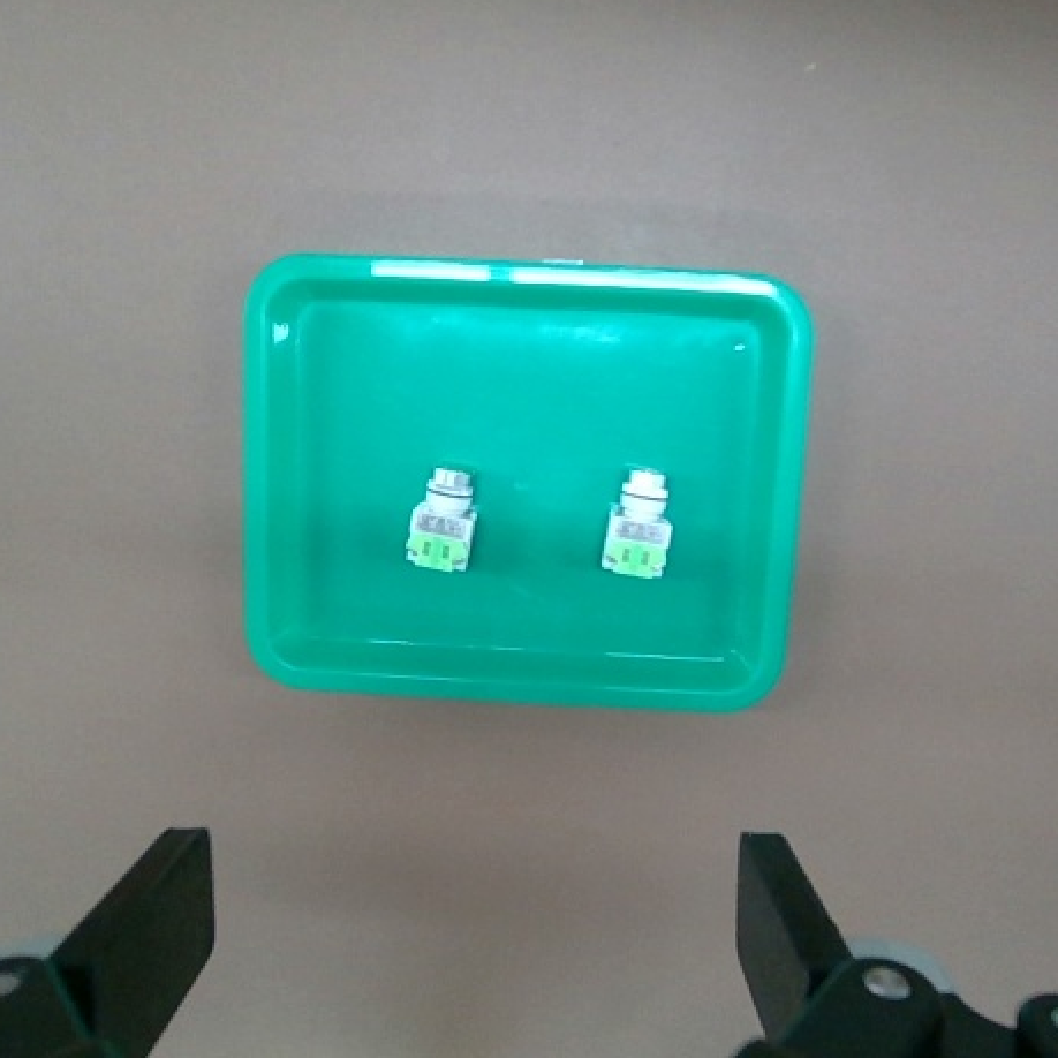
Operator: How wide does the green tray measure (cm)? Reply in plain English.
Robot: Probably around 32.9cm.
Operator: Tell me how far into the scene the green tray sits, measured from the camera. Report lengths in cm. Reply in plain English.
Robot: 54.9cm or so.
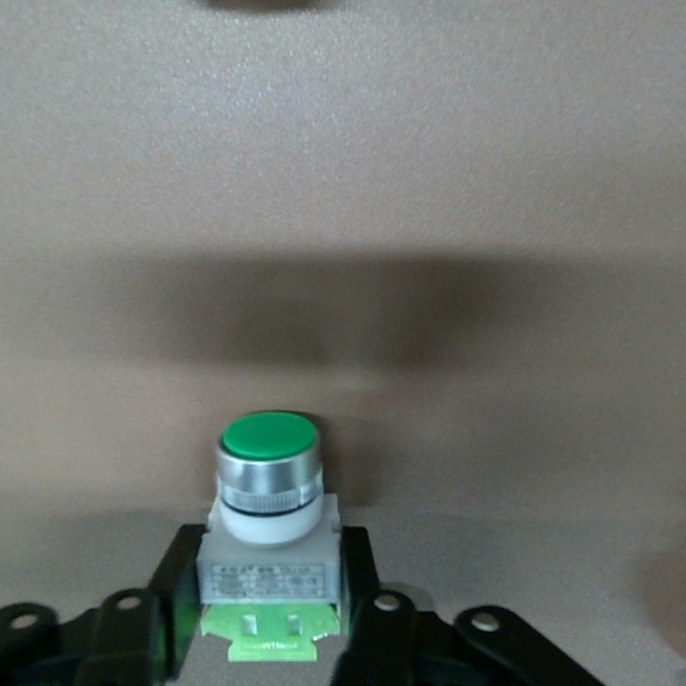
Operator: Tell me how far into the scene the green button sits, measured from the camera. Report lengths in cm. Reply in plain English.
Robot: 14.3cm or so.
